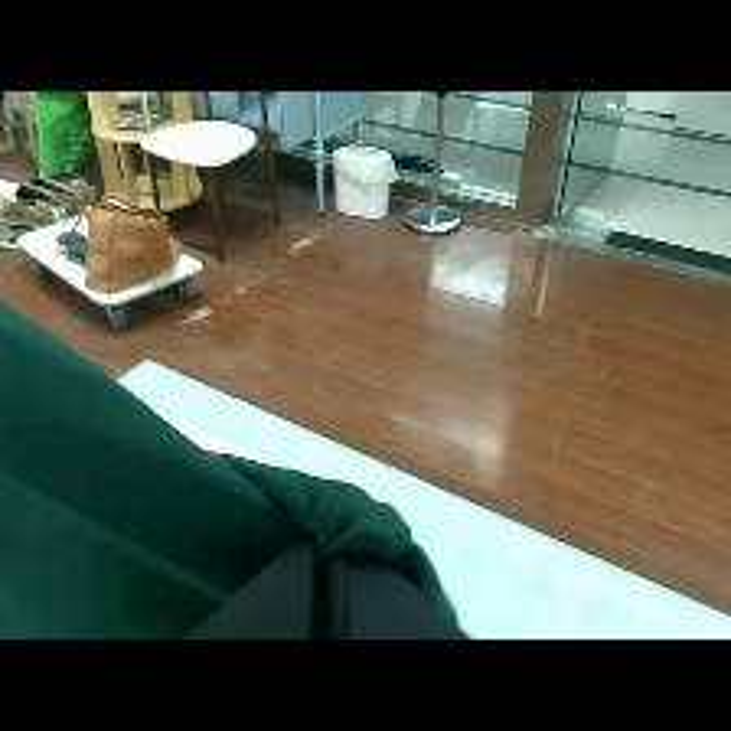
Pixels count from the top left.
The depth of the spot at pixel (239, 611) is 14.0 centimetres.
